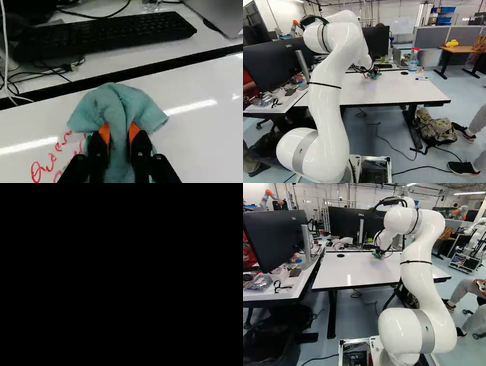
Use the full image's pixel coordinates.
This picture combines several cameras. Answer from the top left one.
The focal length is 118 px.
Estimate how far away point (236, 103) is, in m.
0.230
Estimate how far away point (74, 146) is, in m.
0.204
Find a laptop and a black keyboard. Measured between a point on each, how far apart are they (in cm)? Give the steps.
Laptop: pixel (226, 6), depth ≈ 27.7 cm
Black keyboard: pixel (109, 36), depth ≈ 28.0 cm
Difference in the image plane ≈ 30.2 cm
Depth difference = 28.0 - 27.7 = 0.3 cm
Distance = √(difference in the image plane² + depth difference²) = √(30.2² + 0.3²) = 30.2 cm
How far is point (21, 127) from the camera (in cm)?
22.1
